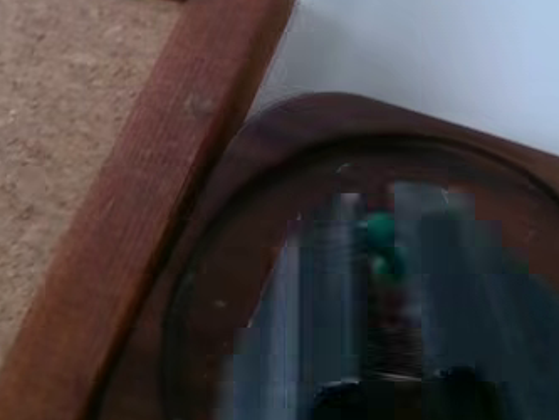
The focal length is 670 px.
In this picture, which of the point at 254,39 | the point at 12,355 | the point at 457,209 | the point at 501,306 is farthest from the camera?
the point at 254,39

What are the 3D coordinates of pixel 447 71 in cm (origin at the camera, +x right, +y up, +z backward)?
(3.9, 3.2, -15.1)

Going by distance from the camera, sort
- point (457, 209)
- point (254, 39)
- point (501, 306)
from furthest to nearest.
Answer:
point (254, 39), point (457, 209), point (501, 306)

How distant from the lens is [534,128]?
144 mm

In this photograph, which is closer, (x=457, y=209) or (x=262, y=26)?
(x=457, y=209)

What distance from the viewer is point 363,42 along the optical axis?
155 mm

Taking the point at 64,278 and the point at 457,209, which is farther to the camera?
the point at 64,278

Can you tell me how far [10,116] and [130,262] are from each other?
1.81 inches

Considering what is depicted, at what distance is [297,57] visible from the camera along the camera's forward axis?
6.02 inches

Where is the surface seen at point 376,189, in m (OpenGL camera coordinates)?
(0.020, 0.004, -0.134)

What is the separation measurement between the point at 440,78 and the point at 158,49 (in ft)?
0.21

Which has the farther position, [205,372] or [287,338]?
[205,372]

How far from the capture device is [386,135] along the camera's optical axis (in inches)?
5.39

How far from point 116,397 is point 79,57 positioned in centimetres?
7.6

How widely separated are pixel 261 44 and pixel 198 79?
0.02 m

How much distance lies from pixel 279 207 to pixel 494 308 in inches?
2.62

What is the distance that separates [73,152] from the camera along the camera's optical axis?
0.14 metres

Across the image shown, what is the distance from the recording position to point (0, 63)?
15.0cm

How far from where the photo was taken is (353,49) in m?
0.15

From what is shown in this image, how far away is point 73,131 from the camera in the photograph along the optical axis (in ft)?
0.46

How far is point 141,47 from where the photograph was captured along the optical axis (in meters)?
0.15

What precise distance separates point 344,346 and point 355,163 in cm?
7.0

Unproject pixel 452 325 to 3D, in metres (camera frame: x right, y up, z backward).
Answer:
(0.018, -0.012, -0.069)
